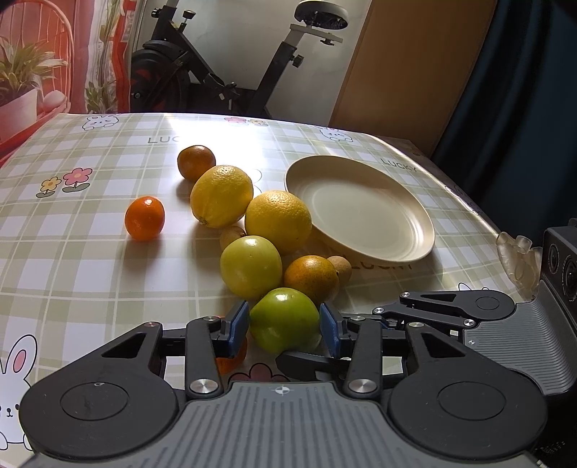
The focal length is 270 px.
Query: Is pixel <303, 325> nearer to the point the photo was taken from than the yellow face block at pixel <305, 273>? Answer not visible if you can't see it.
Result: not visible
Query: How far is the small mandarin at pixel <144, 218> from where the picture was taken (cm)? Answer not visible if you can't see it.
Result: That's 20.1 cm.
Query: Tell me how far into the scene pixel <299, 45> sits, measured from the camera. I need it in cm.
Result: 101.9 cm or so.
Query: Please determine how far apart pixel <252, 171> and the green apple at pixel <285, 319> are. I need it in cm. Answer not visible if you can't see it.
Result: It's about 23.3 cm.
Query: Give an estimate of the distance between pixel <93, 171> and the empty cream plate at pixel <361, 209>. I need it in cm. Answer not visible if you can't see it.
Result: About 33.8 cm.
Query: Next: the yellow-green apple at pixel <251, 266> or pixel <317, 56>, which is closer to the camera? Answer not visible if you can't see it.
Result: It's the yellow-green apple at pixel <251, 266>.
